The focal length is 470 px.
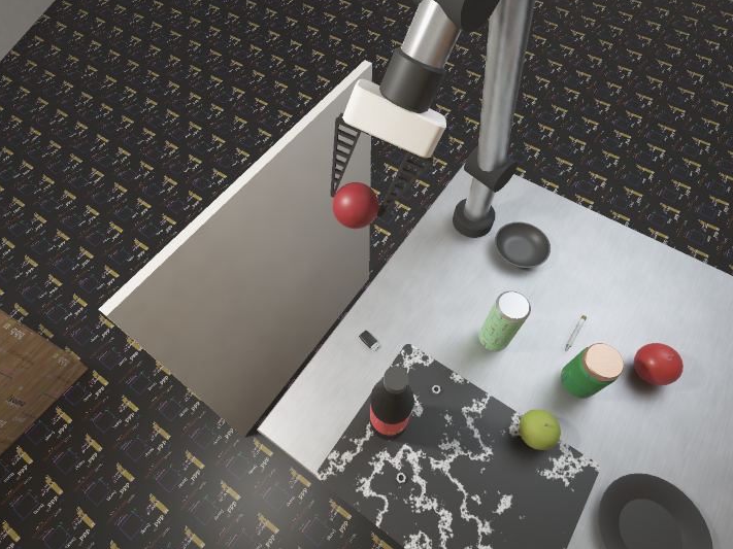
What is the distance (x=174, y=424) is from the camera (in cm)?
162.6

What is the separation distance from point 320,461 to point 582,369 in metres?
0.429

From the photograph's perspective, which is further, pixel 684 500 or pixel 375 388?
pixel 684 500

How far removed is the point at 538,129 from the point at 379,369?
1.927 meters

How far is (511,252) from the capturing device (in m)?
0.931

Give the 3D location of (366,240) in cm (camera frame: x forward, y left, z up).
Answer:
(164.3, 0.1, 11.8)

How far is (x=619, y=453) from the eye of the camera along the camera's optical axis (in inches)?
29.68

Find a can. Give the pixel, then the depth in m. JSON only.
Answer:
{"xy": [504, 320], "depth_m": 0.729}

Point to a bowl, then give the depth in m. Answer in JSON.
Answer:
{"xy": [522, 244], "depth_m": 0.940}

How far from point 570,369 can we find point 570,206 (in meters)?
0.381

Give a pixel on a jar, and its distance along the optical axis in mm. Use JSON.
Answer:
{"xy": [592, 370], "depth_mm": 713}

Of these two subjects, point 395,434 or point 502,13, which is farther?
point 395,434

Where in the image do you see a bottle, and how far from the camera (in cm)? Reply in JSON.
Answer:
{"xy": [391, 404], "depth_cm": 61.6}

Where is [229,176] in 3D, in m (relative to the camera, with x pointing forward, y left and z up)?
(2.178, 0.640, 0.456)

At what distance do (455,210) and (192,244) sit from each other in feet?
1.660

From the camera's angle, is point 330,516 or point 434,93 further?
point 330,516

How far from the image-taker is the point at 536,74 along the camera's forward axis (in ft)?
8.294

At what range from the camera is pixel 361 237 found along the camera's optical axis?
158.1 cm

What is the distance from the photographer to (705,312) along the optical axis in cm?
87.4

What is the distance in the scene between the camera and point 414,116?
1.596 ft

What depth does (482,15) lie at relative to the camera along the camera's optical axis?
44.2 centimetres
